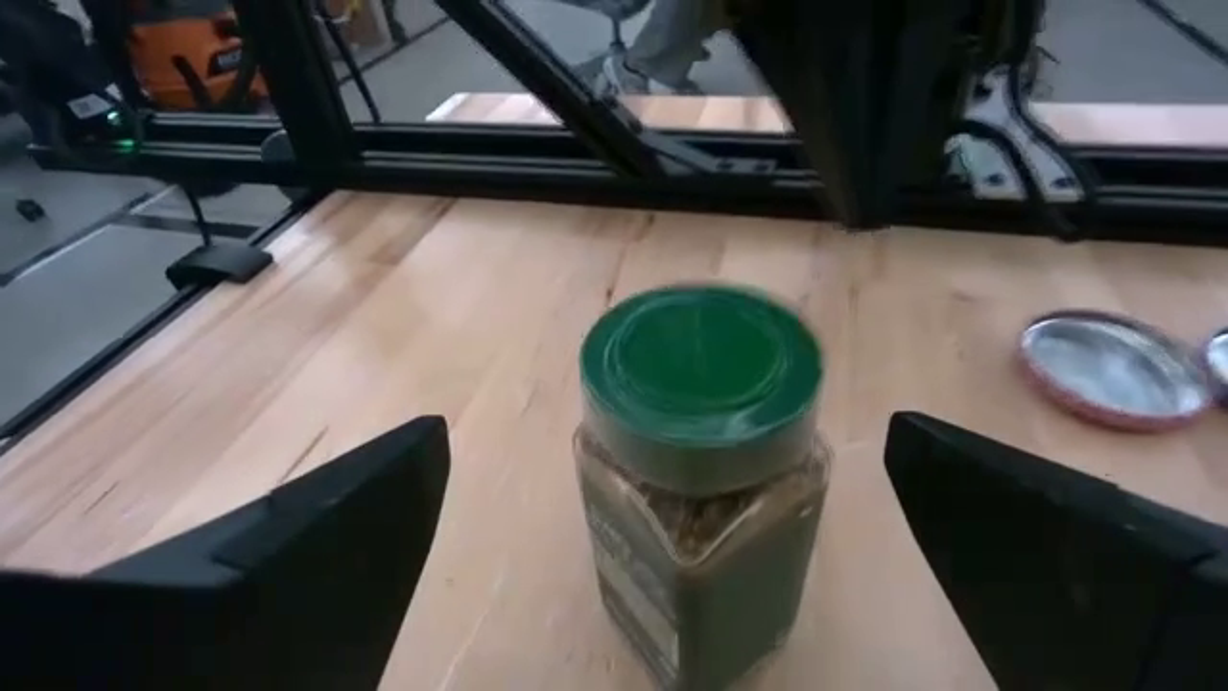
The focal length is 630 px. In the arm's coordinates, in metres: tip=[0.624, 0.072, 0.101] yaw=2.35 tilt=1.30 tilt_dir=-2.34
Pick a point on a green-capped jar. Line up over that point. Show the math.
Green-capped jar: at (705, 488)
Going straight down, the gripper lands at: (669, 451)
Gap right in the image ≈ 0.006 m
Gap up in the image ≈ -0.004 m
Image right, in the arm's axes = (cos(yaw), sin(yaw)) = (cos(2.35), sin(2.35)) = (-0.703, 0.711)
Image up, in the arm's axes = (-sin(yaw), cos(yaw)) = (-0.711, -0.703)
Move = gap right * image right + gap up * image up = 0.006 * (-0.703, 0.711) + (-0.004) * (-0.711, -0.703) = (-0.001, 0.007) m
Target = tip + move = (0.624, 0.072) + (-0.001, 0.007) = (0.623, 0.079) m
Distance to move = sqrt((-0.001)^2 + 0.007^2) = 0.007 m
Lined up before the move (within 0.02 m)? 0.007 < 0.02, so yes
